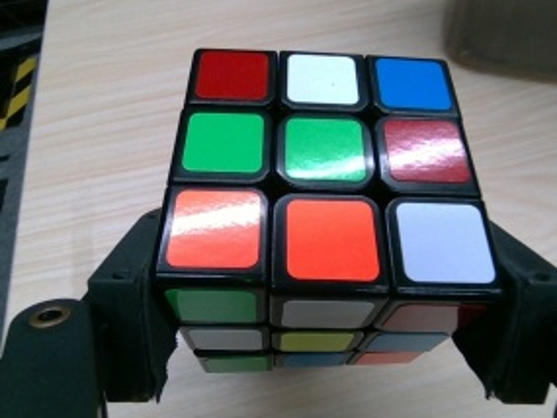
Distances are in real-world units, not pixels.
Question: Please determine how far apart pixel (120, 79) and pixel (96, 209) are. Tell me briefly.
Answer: Straight line: 0.102 meters.

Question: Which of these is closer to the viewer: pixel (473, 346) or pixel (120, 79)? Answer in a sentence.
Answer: Pixel (473, 346) sits closer.

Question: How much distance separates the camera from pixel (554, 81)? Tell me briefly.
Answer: About 0.243 meters from the camera.

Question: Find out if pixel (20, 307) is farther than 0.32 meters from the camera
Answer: no

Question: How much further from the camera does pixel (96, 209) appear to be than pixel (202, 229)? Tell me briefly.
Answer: Roughly 0.135 meters farther from the camera.

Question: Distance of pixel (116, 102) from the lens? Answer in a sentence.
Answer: The camera is 0.248 meters from pixel (116, 102).

